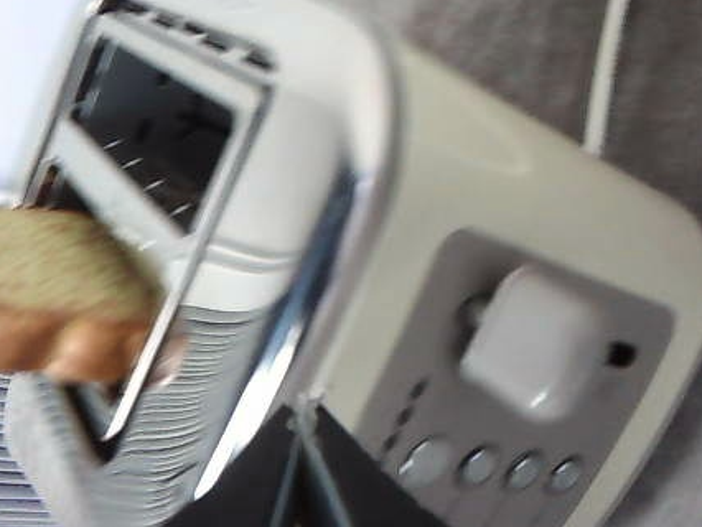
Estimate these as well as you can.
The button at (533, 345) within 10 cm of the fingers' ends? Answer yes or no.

yes

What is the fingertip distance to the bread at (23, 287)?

0.12 m

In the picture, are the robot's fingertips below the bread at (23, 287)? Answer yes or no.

yes

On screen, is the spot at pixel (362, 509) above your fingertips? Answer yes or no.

no

